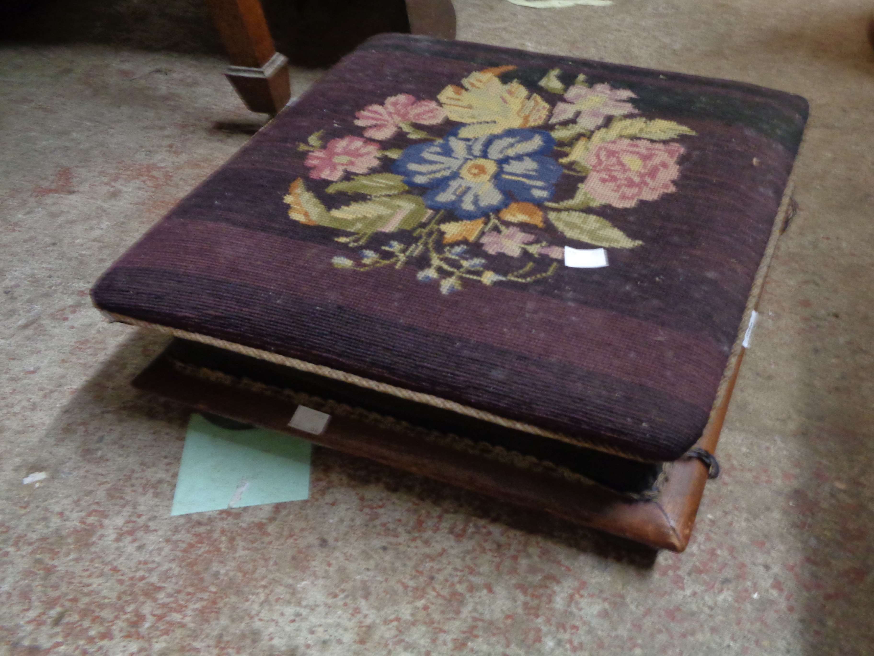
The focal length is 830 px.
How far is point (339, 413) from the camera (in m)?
0.486
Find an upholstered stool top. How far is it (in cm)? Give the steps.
Pixel: (487, 240)
Endpoints: (99, 282), (775, 234)
Apparent size = sqrt((775 - 99)^2 + (282 - 234)^2) = 678 px
True size ≈ 36.9 cm
Distance from the camera = focal length * true size / apparent size = 830 * 36.9 / 678 = 45.2 cm
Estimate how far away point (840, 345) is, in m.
0.562
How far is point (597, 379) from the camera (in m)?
0.389
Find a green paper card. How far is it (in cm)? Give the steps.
Pixel: (238, 469)
Endpoints: (179, 471), (308, 464)
Apparent size = sqrt((308 - 179)^2 + (471 - 464)^2) = 129 px
True size ≈ 8.0 cm
Distance from the camera = focal length * true size / apparent size = 830 * 8.0 / 129 = 51.5 cm
